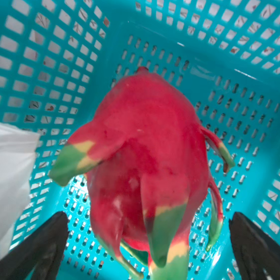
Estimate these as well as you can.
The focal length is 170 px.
- whats the distance gripper tips -> the dragon fruit at (x=145, y=136)
Tell me briefly.
- 1.9 inches in a straight line.
